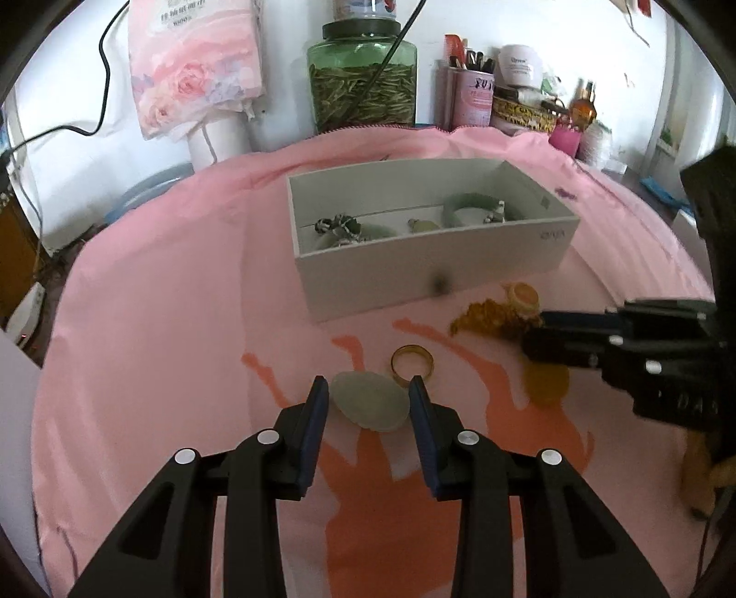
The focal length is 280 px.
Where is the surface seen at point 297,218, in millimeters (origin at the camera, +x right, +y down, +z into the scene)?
(-54, -71, 199)

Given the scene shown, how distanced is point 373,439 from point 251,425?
0.058 m

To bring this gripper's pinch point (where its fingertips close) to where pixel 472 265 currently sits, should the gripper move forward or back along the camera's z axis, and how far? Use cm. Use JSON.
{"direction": "forward", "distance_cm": 2.3}

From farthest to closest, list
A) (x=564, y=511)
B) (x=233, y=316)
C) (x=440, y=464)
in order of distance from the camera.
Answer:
(x=233, y=316), (x=440, y=464), (x=564, y=511)

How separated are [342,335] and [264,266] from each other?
0.079 meters

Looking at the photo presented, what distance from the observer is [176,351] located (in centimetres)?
14.3

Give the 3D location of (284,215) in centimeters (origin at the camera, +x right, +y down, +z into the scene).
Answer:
(-7.0, -8.2, 21.9)

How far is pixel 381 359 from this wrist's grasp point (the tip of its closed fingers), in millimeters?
17

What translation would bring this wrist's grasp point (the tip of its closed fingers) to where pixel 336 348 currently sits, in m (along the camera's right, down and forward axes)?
(-0.017, -0.016, 0.015)

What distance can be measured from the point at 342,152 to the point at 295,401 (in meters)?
0.224

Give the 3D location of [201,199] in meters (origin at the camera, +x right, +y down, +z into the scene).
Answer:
(-0.165, -0.111, 0.227)

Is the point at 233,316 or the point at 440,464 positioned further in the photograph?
the point at 233,316

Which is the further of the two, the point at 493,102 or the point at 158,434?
the point at 493,102

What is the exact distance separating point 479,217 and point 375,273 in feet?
0.439

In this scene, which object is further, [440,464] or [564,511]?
[440,464]

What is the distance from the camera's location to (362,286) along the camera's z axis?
143 mm

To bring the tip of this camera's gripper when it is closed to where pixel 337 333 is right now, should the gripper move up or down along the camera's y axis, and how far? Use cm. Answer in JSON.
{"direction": "up", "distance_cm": 2.4}

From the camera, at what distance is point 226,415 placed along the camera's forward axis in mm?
122

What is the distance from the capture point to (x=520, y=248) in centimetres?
15.3

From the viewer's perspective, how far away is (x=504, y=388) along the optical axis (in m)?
0.129

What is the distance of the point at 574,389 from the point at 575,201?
255 mm

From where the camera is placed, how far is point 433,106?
33.2 centimetres

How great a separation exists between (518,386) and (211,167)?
31.4 centimetres

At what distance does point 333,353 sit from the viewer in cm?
14.4

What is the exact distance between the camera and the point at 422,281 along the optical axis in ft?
0.500

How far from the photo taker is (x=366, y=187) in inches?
7.78

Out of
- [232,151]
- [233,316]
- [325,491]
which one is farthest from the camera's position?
[232,151]
